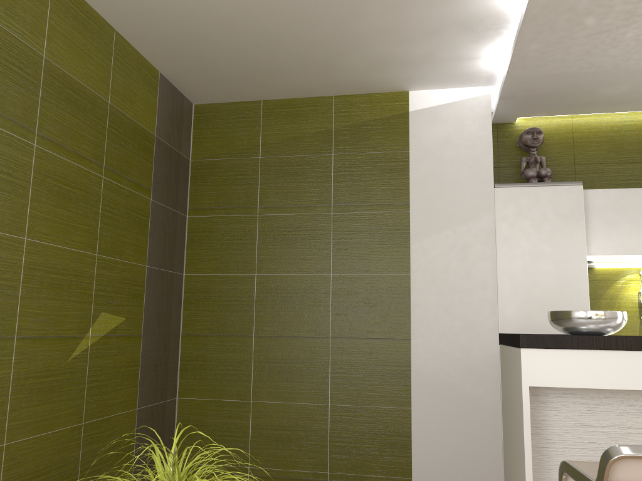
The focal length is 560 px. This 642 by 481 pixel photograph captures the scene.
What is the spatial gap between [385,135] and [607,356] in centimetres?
214

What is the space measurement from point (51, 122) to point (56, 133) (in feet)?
0.18

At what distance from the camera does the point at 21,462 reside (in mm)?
2319

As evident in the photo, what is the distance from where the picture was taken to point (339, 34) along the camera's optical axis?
3.08 metres

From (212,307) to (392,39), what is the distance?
208cm

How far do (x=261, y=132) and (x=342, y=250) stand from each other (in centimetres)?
103

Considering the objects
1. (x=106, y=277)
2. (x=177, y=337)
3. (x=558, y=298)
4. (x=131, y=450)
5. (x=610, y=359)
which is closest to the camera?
(x=610, y=359)

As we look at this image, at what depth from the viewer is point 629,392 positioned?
223 cm

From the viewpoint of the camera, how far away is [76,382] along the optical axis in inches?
106

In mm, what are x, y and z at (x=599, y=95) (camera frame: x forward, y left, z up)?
(3603, -1802, 941)

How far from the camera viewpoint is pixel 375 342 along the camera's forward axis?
3568 mm

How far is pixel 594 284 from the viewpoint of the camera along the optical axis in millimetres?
3814

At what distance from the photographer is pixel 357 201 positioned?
3735 mm

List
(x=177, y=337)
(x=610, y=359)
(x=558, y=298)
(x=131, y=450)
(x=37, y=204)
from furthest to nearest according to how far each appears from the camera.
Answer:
(x=177, y=337) → (x=558, y=298) → (x=131, y=450) → (x=37, y=204) → (x=610, y=359)

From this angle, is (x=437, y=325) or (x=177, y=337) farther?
(x=177, y=337)

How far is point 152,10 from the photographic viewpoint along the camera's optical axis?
2.88 meters

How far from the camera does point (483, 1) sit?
9.01ft

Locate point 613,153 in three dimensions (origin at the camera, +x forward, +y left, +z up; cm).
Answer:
(392, -206, 62)

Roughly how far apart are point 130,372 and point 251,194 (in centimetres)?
143

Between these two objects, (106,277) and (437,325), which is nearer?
(106,277)

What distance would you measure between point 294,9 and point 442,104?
1.33 meters

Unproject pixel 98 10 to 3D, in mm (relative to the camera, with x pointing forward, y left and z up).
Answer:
(2881, 1155, 1194)

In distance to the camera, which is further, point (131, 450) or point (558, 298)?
point (558, 298)
